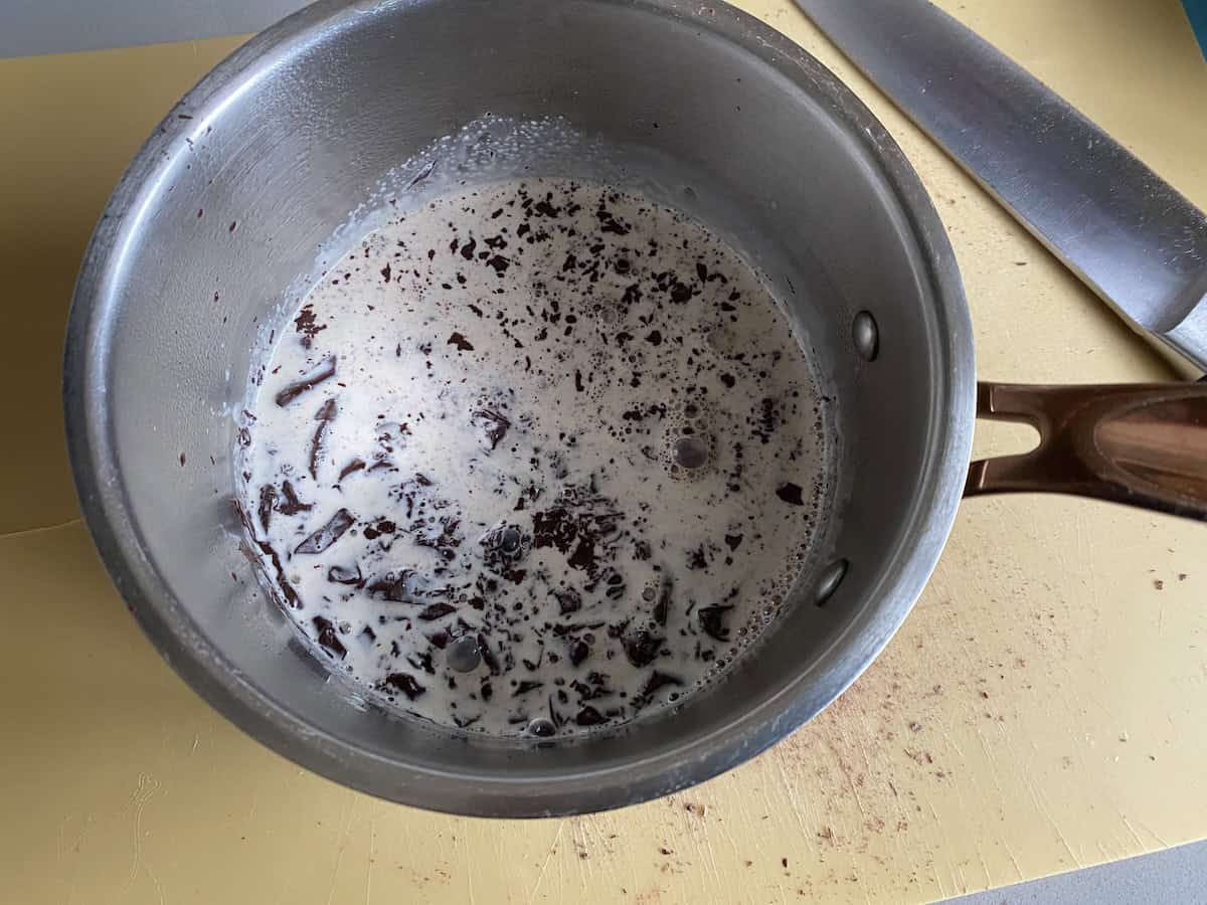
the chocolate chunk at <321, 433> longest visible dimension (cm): 2
